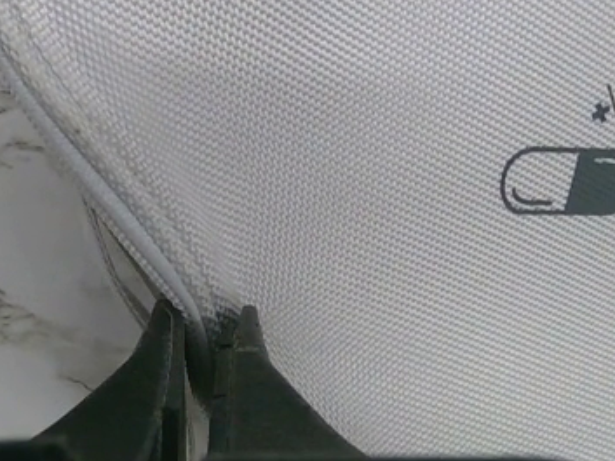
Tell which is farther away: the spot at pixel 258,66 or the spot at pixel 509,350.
the spot at pixel 509,350

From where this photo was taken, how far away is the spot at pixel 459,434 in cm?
17.4 cm

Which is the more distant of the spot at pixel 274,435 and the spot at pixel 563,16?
the spot at pixel 563,16

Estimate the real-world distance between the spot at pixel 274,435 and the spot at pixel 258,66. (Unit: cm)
9.0 cm

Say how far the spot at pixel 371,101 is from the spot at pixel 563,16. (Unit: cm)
5.1 cm

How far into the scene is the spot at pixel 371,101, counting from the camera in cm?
15.4 cm

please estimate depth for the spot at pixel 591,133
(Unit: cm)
17.0 cm

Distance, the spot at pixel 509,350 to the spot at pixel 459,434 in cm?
2.4 cm

